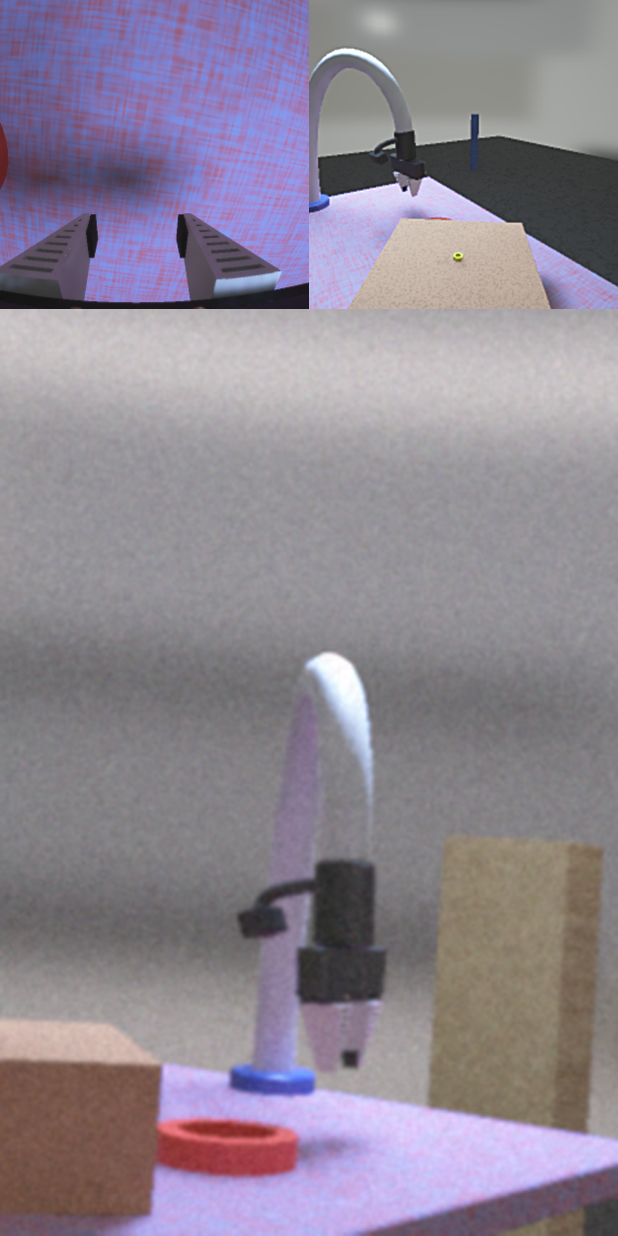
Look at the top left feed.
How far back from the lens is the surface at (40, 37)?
14.4 centimeters.
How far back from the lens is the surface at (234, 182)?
18.9 centimeters.
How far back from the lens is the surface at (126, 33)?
14.8 centimeters.
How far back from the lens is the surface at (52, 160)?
17.4 centimeters.
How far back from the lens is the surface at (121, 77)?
15.8 centimeters.
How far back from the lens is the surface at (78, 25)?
14.4 centimeters.
